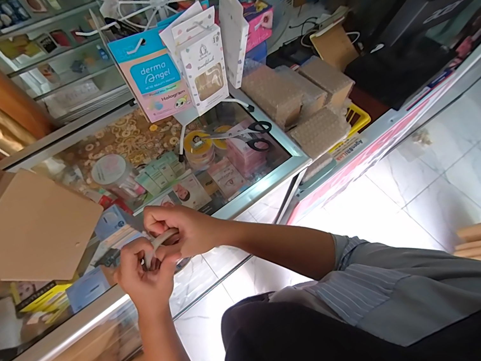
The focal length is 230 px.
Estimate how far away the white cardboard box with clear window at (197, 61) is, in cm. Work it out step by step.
Edge pixels: (192, 17), (215, 106)
Physical size ≈ 13.7 cm
Size in the image = sqrt((215 - 192)^2 + (106 - 17)^2) = 92 px
Depth = focal length * physical size / size in the image = 230 * 13.7 / 92 = 34.2 cm
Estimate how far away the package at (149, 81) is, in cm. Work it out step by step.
Edge pixels: (132, 35), (170, 116)
Physical size ≈ 13.2 cm
Size in the image = sqrt((170 - 132)^2 + (116 - 35)^2) = 89 px
Depth = focal length * physical size / size in the image = 230 * 13.2 / 89 = 34.1 cm
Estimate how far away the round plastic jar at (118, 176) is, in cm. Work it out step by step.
Edge pixels: (95, 162), (146, 192)
Physical size ≈ 16.2 cm
Size in the image = sqrt((146 - 95)^2 + (192 - 162)^2) = 59 px
Depth = focal length * physical size / size in the image = 230 * 16.2 / 59 = 63.2 cm
